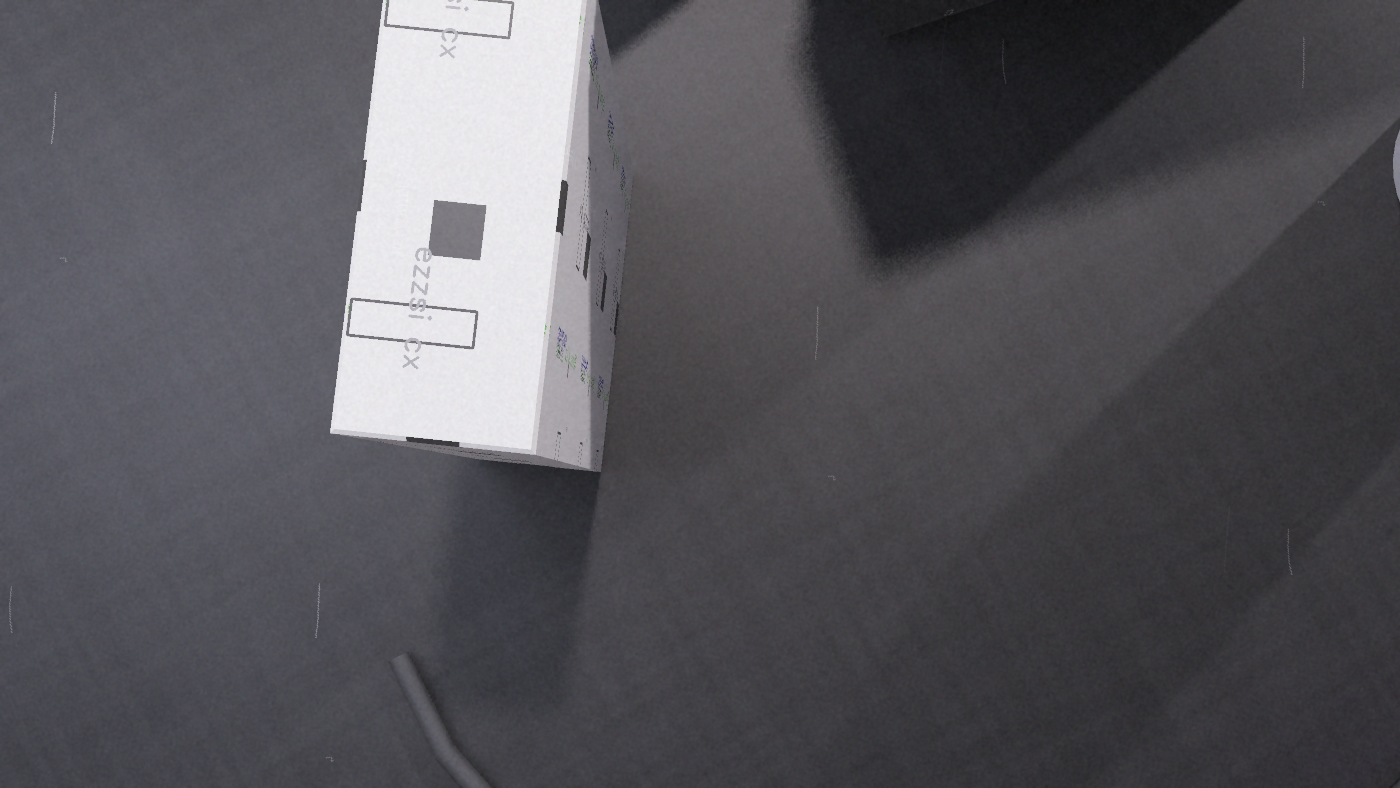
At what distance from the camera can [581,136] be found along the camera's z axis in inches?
10.93

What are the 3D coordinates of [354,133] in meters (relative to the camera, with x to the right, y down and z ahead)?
(-0.100, -0.075, 0.432)

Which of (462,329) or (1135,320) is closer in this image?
(462,329)

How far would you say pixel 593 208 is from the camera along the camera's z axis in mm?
317

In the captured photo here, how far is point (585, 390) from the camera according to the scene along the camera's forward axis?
34.5 centimetres

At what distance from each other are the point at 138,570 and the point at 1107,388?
279 mm

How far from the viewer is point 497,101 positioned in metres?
0.261

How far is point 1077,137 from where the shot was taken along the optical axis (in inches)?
17.02

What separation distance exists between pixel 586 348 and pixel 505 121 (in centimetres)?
8.4

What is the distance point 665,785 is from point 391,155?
22.4 centimetres

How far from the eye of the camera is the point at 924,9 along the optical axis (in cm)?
41.8

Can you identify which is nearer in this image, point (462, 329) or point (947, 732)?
point (462, 329)

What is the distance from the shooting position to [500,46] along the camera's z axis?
261 millimetres

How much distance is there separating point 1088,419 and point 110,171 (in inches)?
11.38

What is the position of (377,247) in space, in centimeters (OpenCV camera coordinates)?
(-5.6, -2.5, 25.9)

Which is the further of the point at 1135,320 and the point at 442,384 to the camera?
the point at 1135,320

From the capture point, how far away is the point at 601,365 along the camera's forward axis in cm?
38.5

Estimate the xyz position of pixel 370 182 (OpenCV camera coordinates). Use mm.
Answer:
(-57, -37, 260)

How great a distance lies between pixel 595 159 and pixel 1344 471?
0.804 feet

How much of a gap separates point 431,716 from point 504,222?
20.0 cm

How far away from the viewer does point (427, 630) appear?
1.386 feet
